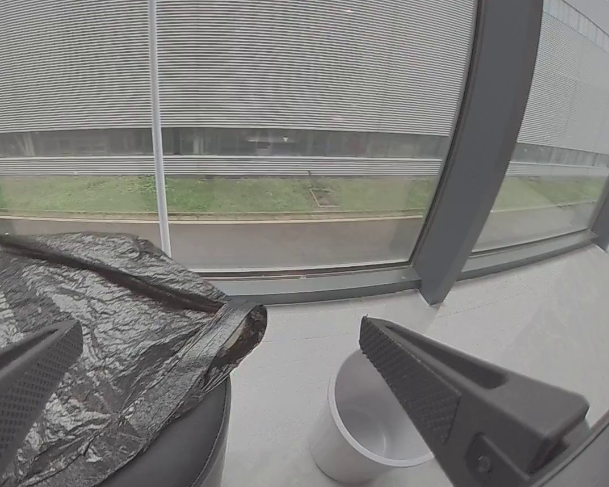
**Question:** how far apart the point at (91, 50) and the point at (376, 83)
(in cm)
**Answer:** 67.1

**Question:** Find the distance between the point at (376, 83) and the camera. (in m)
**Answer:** 0.666

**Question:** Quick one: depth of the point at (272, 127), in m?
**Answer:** 0.661

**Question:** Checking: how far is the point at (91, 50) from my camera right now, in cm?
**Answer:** 41.8

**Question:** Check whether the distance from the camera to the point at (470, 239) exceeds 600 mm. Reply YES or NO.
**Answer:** YES.

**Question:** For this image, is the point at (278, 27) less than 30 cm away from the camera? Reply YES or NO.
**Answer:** NO.

